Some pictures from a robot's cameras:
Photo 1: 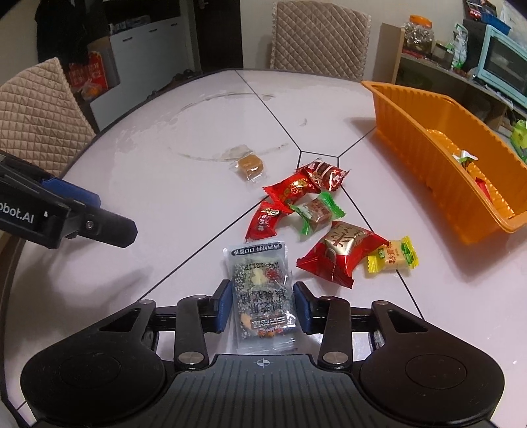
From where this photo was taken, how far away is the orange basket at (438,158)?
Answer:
about 0.198 m
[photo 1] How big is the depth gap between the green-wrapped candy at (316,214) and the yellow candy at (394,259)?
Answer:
about 0.027 m
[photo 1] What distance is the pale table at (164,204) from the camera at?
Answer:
about 0.235 m
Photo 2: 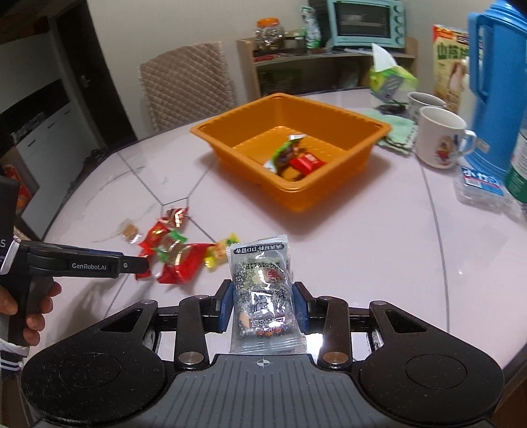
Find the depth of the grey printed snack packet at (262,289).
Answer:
about 0.133 m
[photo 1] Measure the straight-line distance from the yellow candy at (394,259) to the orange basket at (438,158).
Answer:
about 0.125 m
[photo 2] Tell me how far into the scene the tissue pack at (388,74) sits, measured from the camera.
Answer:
about 0.483 m
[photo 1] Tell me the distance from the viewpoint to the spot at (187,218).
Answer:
about 0.222 m
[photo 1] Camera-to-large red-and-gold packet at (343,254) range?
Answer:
about 0.154 m
